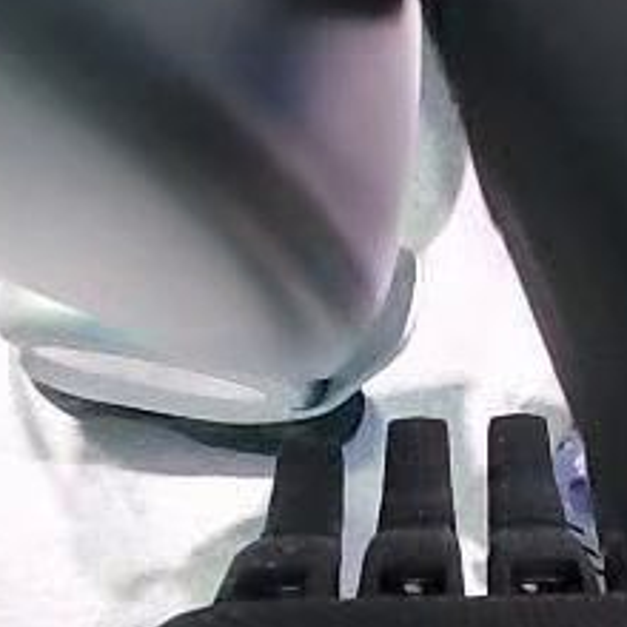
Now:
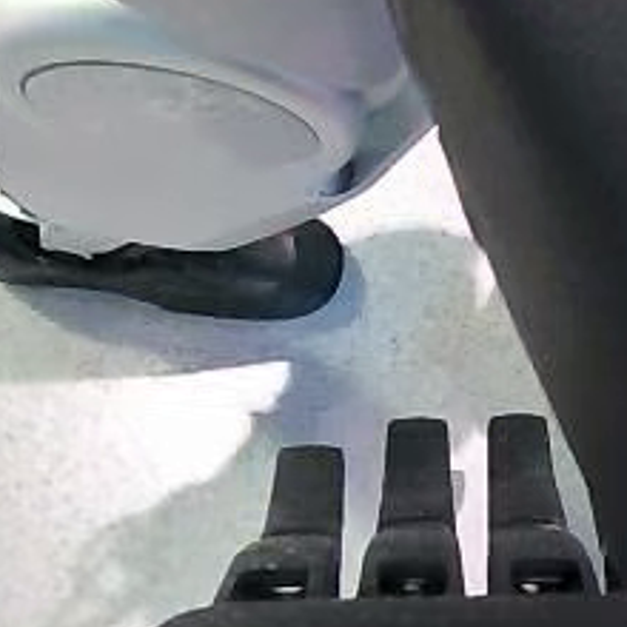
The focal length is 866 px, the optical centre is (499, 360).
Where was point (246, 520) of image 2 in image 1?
out of view
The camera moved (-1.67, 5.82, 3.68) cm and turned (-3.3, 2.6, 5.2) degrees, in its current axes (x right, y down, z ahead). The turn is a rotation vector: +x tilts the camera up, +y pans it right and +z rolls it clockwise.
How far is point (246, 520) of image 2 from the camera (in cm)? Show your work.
Same point in image 1: out of view, so can't triangulate
Estimated depth ≈ 43.5 cm
